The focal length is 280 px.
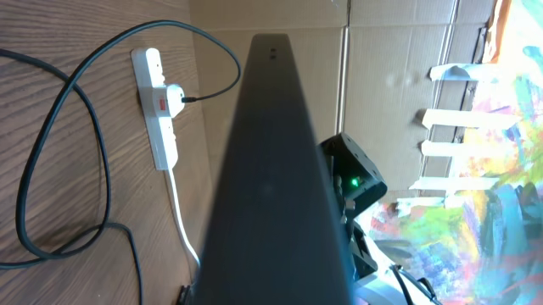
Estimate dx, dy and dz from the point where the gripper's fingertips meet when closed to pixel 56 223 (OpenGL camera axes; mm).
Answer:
(-203, -33, -162)

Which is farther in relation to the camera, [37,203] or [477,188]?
[477,188]

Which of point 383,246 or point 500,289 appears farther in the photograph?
point 500,289

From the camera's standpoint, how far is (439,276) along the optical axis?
119.4 centimetres

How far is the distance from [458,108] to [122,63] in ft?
3.20

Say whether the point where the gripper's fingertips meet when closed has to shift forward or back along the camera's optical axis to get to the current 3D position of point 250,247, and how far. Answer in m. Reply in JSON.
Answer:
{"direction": "back", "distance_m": 0.052}

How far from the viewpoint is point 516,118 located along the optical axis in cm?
92.3

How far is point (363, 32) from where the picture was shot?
80.2cm

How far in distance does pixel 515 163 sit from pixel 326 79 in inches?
30.47

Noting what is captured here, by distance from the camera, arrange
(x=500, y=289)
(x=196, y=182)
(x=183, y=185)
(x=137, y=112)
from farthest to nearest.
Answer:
1. (x=500, y=289)
2. (x=196, y=182)
3. (x=183, y=185)
4. (x=137, y=112)

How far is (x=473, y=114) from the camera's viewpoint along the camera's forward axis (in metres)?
0.91

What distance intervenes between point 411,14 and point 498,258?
1073 mm

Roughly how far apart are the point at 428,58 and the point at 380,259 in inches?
29.67

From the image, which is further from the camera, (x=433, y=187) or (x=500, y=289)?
(x=500, y=289)

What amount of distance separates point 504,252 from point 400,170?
63.1cm

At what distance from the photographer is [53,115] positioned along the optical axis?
0.587 feet

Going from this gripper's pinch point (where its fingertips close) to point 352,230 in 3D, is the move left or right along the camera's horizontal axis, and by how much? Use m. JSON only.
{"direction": "right", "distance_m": 0.085}

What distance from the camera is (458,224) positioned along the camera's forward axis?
42.87 inches

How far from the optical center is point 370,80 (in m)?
0.86

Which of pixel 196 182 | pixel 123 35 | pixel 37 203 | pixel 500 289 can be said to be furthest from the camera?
pixel 500 289

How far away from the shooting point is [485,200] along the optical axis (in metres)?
1.05

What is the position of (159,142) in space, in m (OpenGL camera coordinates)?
(-0.195, 0.017, -0.473)

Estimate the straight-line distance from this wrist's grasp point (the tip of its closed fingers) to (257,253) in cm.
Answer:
5.6

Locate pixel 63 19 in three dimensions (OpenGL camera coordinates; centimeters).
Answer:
(-21.3, 13.6, -27.8)

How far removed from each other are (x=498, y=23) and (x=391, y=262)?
0.87m

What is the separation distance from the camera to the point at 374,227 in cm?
108.0

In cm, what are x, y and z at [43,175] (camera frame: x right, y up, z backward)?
(-20.6, -2.1, -24.5)
